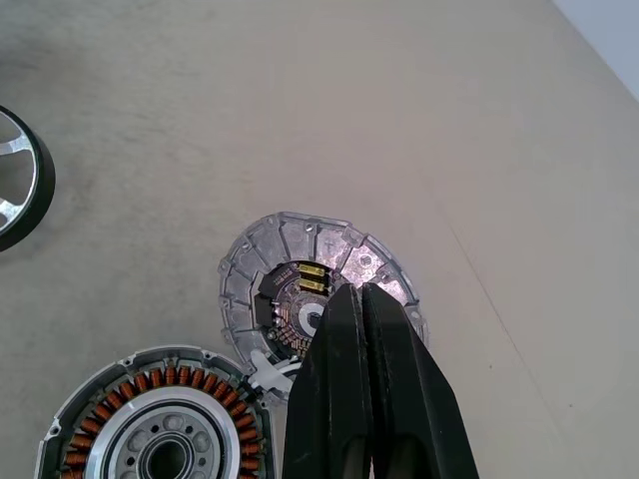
closer to camera: the lid at x=299, y=255 or the spot at pixel x=303, y=417?
=> spot at pixel x=303, y=417
Which is the closer of the two, the spot at pixel x=115, y=410 or the spot at pixel x=476, y=273?
=> spot at pixel x=115, y=410
Which one is less deep in the scene, the spot at pixel x=68, y=36 or the spot at pixel x=250, y=320?
=> spot at pixel x=250, y=320
Camera distance of the spot at pixel x=536, y=414? Report lengths in cm. Round it. Leave out the unit.
=> 25
Determine the distance from the spot at pixel x=536, y=414 to the lid at x=299, y=255. Report lengths in cm. Round it. Leave out the unit.
=> 22
